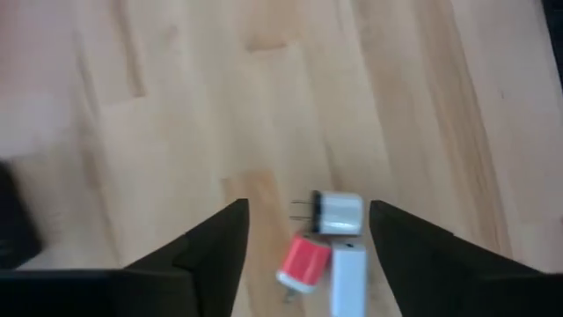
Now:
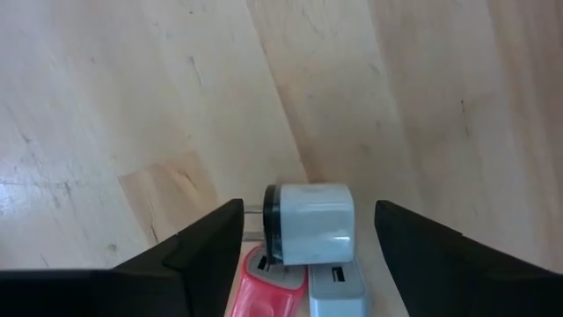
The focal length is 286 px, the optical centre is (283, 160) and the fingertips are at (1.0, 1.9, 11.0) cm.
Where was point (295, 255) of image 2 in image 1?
[328, 229]
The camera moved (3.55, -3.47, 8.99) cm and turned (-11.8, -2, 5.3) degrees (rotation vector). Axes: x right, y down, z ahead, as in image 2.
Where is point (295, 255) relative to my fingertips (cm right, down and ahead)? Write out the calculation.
In image 1: (328, 229)
Lens distortion: small
With the camera's turn undone = (328, 229) rotated by (11.8, 2, -5.3) degrees = (340, 164)
Disparity in y = 164 − 255 = -91 px
Pixels from centre = 164 − 160 = 4 px
Depth = (focal length × move down − pixels from centre × move ahead) / disparity = (286 × (-3.47) − 4 × 8.99) / (-91) = (-992.42 − 35.96) / (-91) = -1028.38 / (-91) = 11.3 cm
Right of the camera = (x − centre x) × depth / focal length = (295 − 283) × 11.3 / 286 = 0.5 cm
Down from the camera = (y − centre y) × depth / focal length = (255 − 160) × 11.3 / 286 = 3.8 cm
From the fingertips = (right, down, depth) − fingertips = (0.5, 3.8, 11.3) − (1.0, 1.9, 11.0) = (-0.5, 1.9, 0.3) cm
Would the fingertips close on that exact spot? no
